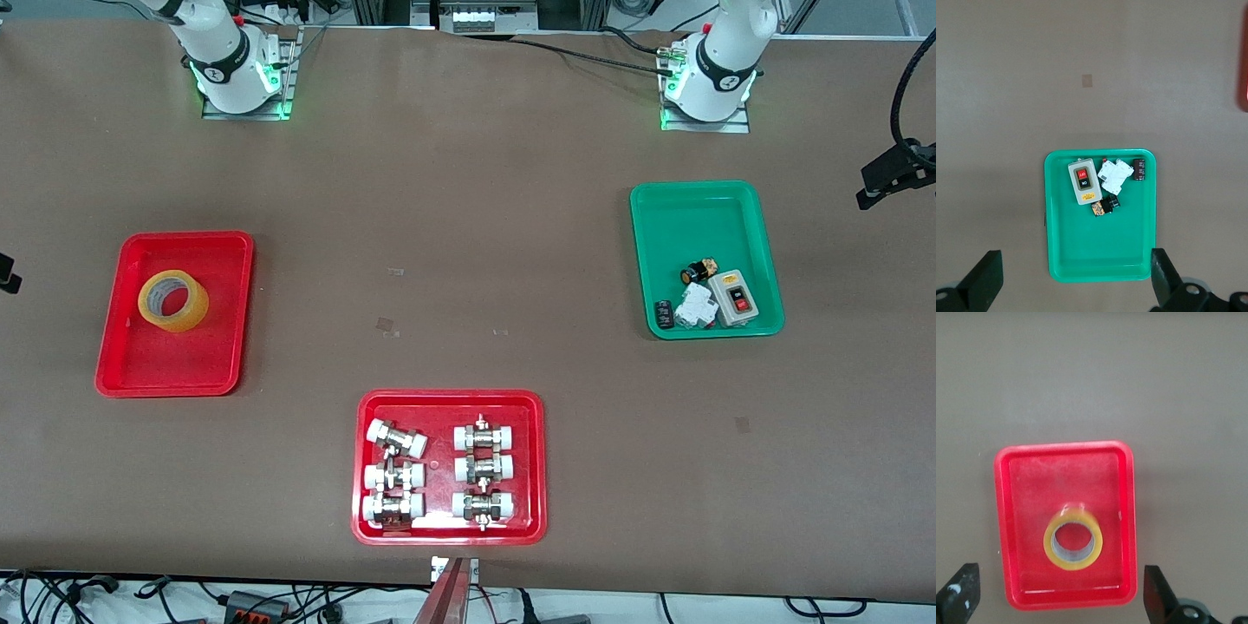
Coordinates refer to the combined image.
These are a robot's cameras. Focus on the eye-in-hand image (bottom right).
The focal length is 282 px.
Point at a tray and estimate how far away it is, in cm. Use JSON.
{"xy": [1023, 482], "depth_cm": 56.5}
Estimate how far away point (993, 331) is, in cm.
53.3
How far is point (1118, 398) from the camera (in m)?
0.549
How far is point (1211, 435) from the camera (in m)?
0.560
